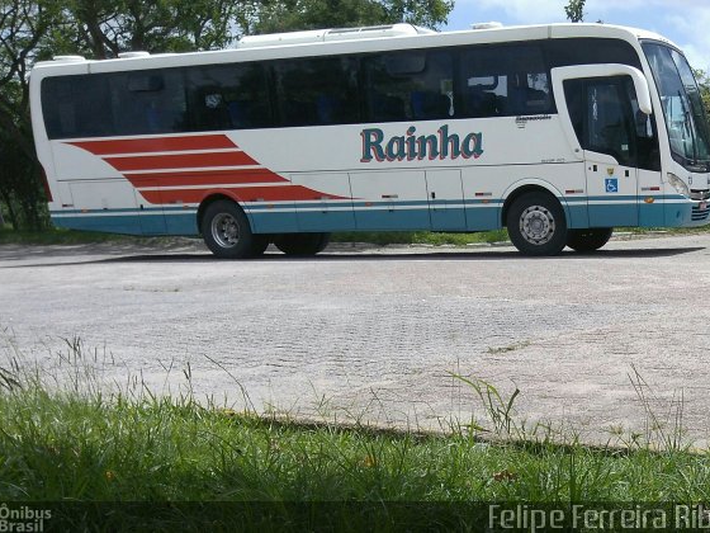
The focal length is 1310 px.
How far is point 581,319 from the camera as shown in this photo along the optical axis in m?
10.2

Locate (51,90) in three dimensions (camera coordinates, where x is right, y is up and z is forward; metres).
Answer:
(-5.61, 3.24, 24.18)

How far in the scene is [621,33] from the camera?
62.0ft

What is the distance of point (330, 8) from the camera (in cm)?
3882

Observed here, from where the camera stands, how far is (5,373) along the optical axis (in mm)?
6756

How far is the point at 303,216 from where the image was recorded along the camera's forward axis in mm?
21726

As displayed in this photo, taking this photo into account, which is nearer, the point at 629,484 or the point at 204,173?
the point at 629,484

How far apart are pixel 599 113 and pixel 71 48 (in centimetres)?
2014

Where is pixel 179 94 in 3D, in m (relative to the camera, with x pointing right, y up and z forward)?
(-3.07, 3.00, 22.85)

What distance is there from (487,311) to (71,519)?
22.4ft

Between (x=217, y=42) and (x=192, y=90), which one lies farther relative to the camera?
(x=217, y=42)

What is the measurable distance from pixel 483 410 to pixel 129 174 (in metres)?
17.7

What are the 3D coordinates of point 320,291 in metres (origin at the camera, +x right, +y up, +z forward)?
(-0.37, -0.26, 13.91)

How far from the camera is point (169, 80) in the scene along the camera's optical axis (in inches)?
907

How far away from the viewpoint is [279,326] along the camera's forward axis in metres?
10.7

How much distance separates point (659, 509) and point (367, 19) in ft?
113

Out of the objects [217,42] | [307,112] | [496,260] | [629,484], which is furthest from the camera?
[217,42]

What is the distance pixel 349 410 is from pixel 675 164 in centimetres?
1326

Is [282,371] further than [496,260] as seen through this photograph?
No

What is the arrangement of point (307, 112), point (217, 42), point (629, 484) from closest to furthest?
point (629, 484) → point (307, 112) → point (217, 42)

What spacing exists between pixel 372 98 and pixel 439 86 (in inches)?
48.0

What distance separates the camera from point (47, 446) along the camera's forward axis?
5.46 metres

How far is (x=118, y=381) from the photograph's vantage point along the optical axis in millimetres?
7902
